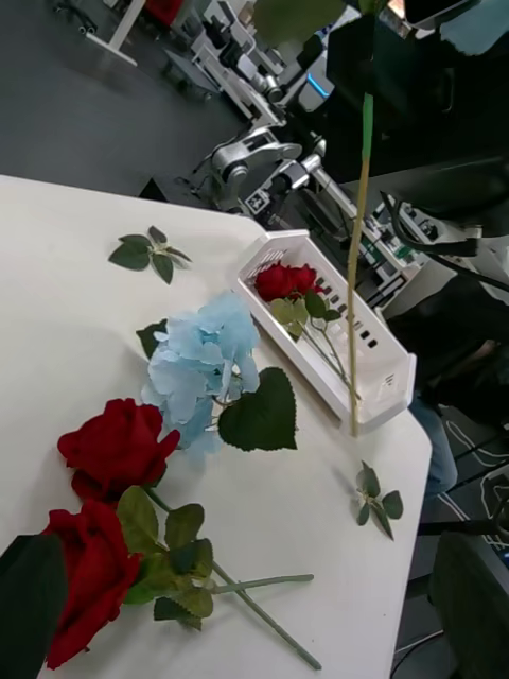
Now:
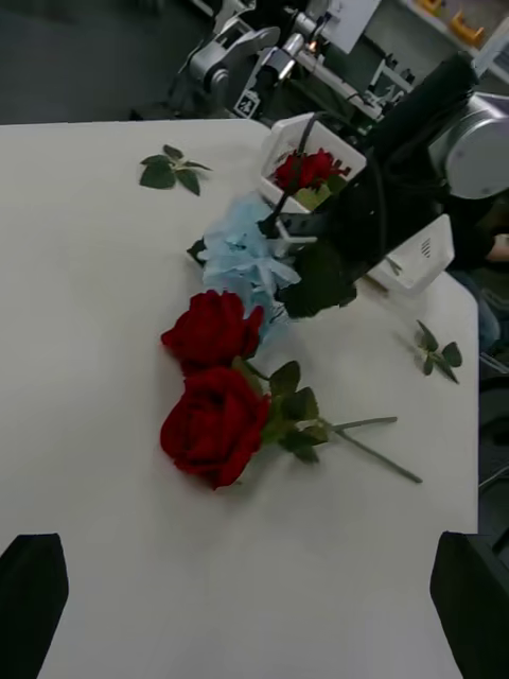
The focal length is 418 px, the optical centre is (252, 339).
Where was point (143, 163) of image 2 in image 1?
[121, 240]
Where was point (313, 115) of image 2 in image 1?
[306, 232]
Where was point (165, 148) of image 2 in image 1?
[151, 229]
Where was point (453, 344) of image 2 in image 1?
[396, 492]
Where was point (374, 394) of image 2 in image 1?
[295, 542]
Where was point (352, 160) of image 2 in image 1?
[334, 281]
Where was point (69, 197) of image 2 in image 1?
[23, 259]
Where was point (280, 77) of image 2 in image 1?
[293, 187]
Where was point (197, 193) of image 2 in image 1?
[168, 282]
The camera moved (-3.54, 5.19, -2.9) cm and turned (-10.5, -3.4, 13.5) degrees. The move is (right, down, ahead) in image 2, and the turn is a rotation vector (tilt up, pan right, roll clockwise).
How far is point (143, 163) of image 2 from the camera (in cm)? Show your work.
In image 1: (121, 240)
Lens distortion: small
Without the rotation = (121, 240) rotated by (10.5, 3.4, -13.5) degrees = (112, 191)
Disparity in x = 112 - 143 = -31 px
Pixels from centre = 112 - 252 = -140 px
Depth = (focal length × move right - pixels from centre × move ahead) / disparity = (418 × (-3.54) - (-140) × (-2.9)) / (-31) = (-1479.72 - 406) / (-31) = -1885.72 / (-31) = 60.8 cm
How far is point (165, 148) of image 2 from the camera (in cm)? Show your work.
In image 1: (151, 229)
Lens distortion: small
Without the rotation = (151, 229) rotated by (10.5, 3.4, -13.5) degrees = (138, 171)
Disparity in x = 138 - 165 = -27 px
Pixels from centre = 138 - 252 = -114 px
Depth = (focal length × move right - pixels from centre × move ahead) / disparity = (418 × (-3.54) - (-114) × (-2.9)) / (-27) = (-1479.72 - 330.6) / (-27) = -1810.32 / (-27) = 67.0 cm
